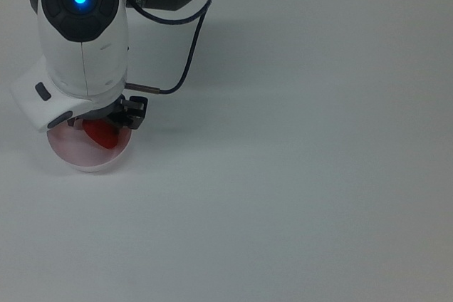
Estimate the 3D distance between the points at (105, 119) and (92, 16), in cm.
27.2
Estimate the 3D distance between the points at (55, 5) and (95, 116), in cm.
22.1
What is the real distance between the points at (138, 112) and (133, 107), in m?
0.009
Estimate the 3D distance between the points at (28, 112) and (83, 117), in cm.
8.9
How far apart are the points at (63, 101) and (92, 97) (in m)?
0.032
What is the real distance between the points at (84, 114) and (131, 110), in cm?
7.8
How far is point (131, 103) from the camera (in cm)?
80.0
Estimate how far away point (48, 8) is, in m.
0.557
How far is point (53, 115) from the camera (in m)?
0.679
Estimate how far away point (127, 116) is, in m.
0.848
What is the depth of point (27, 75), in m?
0.689
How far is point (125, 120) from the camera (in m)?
0.847
